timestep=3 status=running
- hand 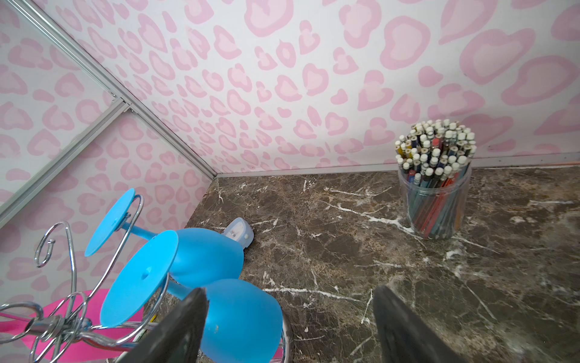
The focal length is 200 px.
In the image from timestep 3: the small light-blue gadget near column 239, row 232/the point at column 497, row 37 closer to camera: the point at column 497, row 37
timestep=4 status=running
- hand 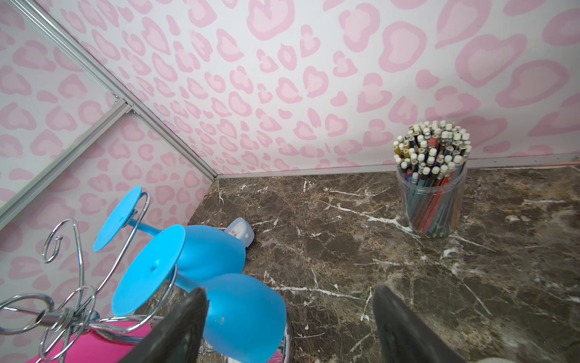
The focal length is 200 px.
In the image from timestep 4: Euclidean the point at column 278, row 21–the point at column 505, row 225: 20 inches
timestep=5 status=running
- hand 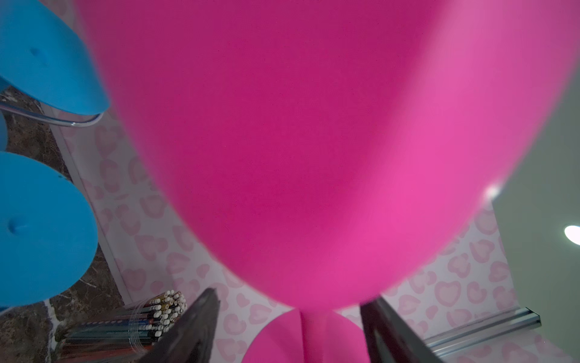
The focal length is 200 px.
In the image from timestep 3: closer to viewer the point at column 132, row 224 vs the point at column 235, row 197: the point at column 132, row 224
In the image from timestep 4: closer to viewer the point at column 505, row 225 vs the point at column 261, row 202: the point at column 505, row 225
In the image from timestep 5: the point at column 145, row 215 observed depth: 20 inches
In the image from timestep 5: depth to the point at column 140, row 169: 19 inches
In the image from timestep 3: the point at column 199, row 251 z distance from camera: 11 inches
